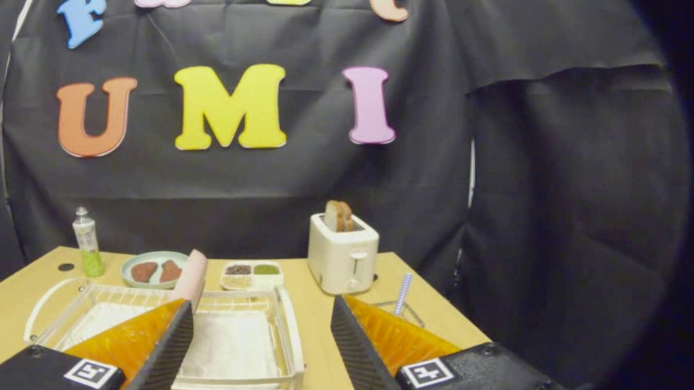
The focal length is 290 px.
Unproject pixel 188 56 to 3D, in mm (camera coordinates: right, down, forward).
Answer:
(-475, -520, 726)

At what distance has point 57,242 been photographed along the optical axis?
0.621m

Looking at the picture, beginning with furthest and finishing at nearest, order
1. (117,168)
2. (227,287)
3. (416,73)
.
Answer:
(416,73), (117,168), (227,287)

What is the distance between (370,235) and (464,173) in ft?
2.103

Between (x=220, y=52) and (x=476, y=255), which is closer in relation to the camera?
(x=220, y=52)

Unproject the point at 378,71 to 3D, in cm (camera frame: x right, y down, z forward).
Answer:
(13.8, -49.7, 94.7)

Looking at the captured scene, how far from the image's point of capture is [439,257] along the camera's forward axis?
114.3 cm

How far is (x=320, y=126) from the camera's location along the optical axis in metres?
0.913

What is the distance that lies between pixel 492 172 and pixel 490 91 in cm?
34.0

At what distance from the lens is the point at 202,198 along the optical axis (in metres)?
0.810

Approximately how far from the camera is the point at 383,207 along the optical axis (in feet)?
3.381

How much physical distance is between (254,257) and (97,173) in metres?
0.623

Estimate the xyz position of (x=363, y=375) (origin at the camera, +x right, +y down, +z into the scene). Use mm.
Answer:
(12, 76, 87)

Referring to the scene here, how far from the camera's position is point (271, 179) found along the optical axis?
88.0 cm

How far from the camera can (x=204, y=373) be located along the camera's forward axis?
1.036ft

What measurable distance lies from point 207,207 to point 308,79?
22.98 inches

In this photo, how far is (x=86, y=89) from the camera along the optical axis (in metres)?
0.597

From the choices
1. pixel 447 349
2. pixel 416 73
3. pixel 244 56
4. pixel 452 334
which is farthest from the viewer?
pixel 416 73

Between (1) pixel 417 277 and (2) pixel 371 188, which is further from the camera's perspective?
(2) pixel 371 188

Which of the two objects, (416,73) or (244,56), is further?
(416,73)

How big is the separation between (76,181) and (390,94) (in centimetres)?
114.5

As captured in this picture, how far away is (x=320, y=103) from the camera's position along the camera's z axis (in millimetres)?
909

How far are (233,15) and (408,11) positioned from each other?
0.714 metres
